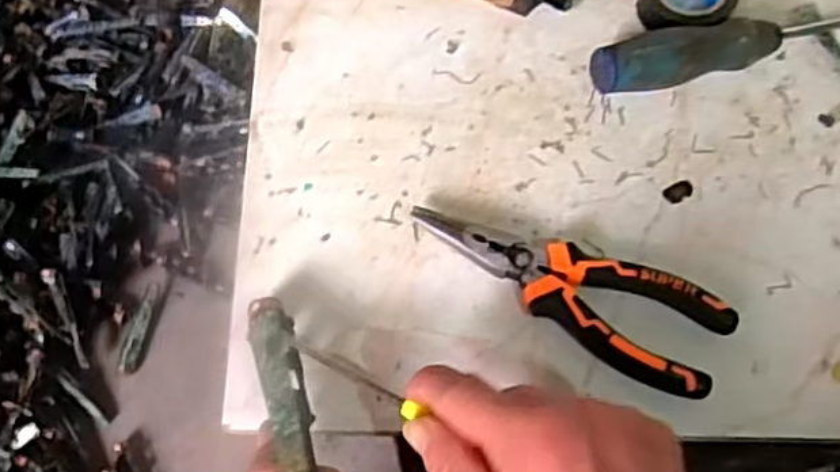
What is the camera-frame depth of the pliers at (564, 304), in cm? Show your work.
Opposite edges: (417, 206), (723, 336)
Real size across the view ≈ 16.2 cm
Size in the image = √((723 - 417)² + (336 - 206)²) = 332 px
Focal length ≈ 830 px
Depth = focal length · real size / size in the image = 830 · 16.2 / 332 = 40.5 cm
